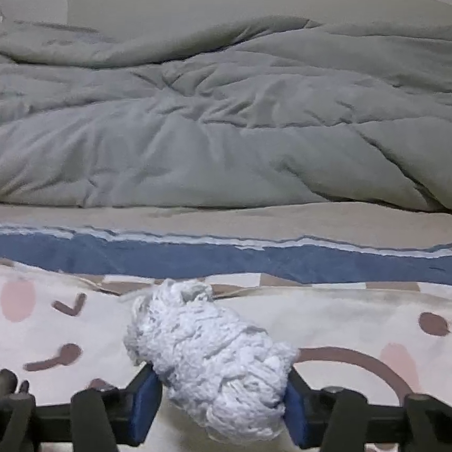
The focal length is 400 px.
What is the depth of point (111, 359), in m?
0.230
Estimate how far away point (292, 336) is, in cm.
24.4
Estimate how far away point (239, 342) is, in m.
0.127
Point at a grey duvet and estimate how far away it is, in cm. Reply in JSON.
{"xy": [259, 112], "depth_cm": 45.8}
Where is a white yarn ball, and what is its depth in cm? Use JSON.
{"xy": [220, 367], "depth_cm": 12.2}
